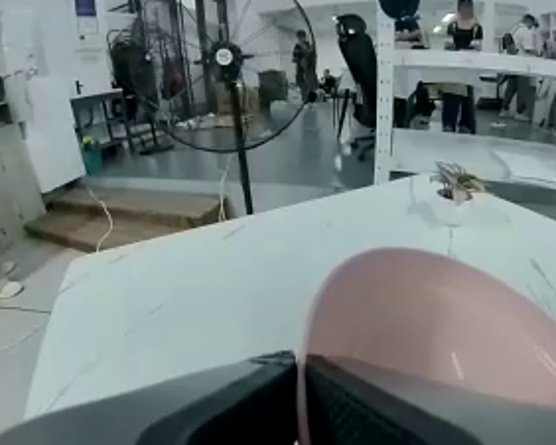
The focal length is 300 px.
estimated depth of point (87, 384): 0.21 m
camera range to point (324, 12): 4.99 m
point (44, 349) camera distance: 0.24 m
point (420, 221)-to-point (211, 219) depth gap: 1.48 m
point (407, 132) depth: 1.35 m
range point (211, 219) to point (87, 384): 1.71 m
point (42, 247) depth (from camera): 2.00 m
estimated 3D distance, point (420, 221) to point (407, 132): 1.11 m
